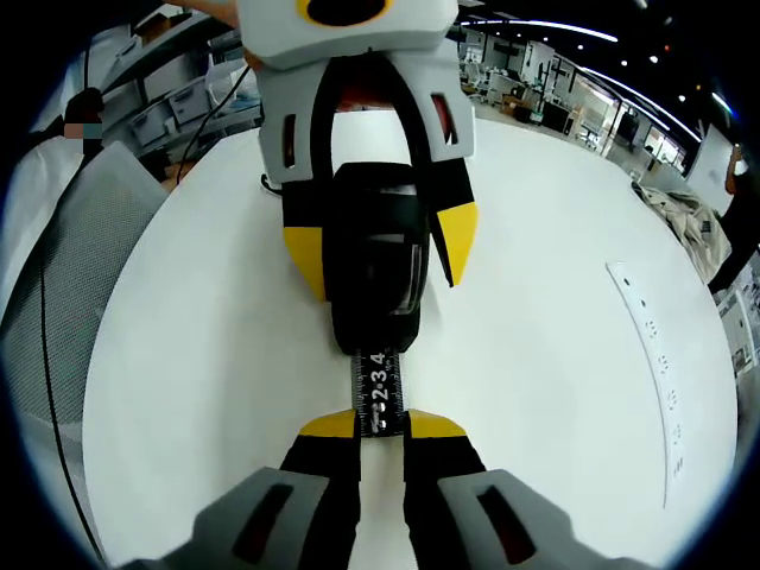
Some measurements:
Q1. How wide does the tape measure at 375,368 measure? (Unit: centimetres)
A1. 2.4 centimetres

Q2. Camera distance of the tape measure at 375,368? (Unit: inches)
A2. 4.9 inches

